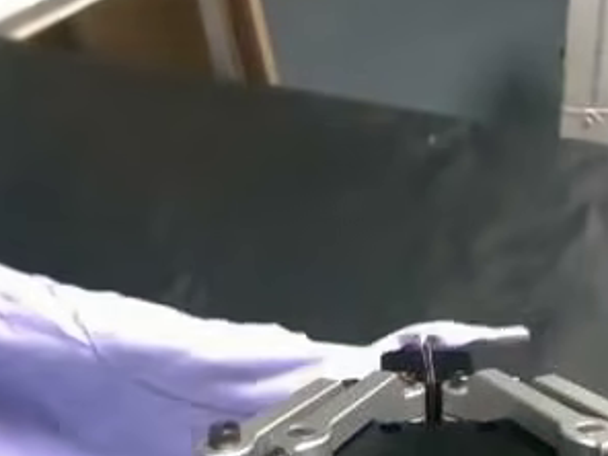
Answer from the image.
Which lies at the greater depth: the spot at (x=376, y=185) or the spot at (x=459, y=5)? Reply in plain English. Of the spot at (x=376, y=185) and the spot at (x=459, y=5), the one farther from the camera is the spot at (x=459, y=5).
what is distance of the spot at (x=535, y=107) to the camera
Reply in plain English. The camera sees the spot at (x=535, y=107) at a depth of 2.09 m.
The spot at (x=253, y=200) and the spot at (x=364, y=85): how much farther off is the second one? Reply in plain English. Behind the spot at (x=253, y=200), at a greater camera distance, sits the spot at (x=364, y=85), by 1.86 m.
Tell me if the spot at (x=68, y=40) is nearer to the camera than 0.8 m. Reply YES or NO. NO
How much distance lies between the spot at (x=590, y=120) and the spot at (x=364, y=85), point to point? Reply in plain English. From the spot at (x=590, y=120) to the spot at (x=364, y=85) it is 1.29 m.
